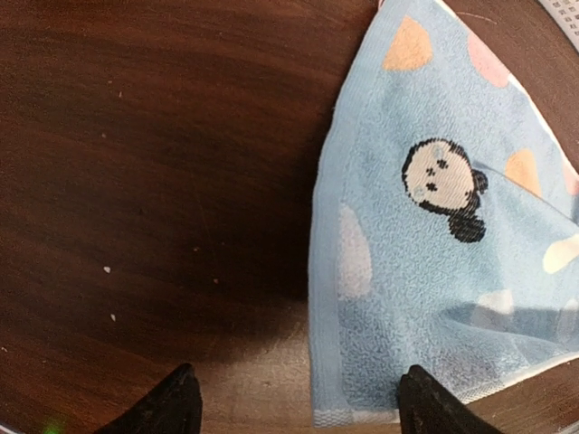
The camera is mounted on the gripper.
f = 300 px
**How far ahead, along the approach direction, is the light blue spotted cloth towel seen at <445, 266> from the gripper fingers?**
2.5 inches

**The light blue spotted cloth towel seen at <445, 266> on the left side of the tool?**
nope

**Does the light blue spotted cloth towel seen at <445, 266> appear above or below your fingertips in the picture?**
above

